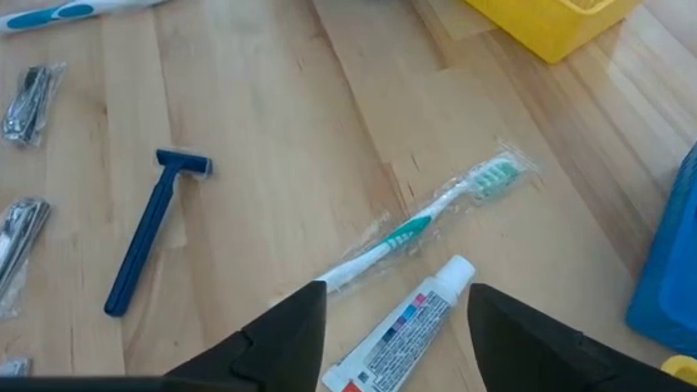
Lining my fingers up with the toothbrush @ (24, 20) takes a sideways move of 0.309 m to the left.
Lining my fingers up with the toothpaste tube takes a sideways move of 0.011 m to the left.
Lining my fingers up with the dark blue razor takes a sideways move of 0.139 m to the left.
According to the wrist camera, the toothbrush @ (24, 20) sits relative to the claw's center line at 0.101 m up.
Pointing the TCP at the toothpaste tube means moving it in the image down.
The forward distance from the fingertips along the tool axis to the dark blue razor is 0.179 m.
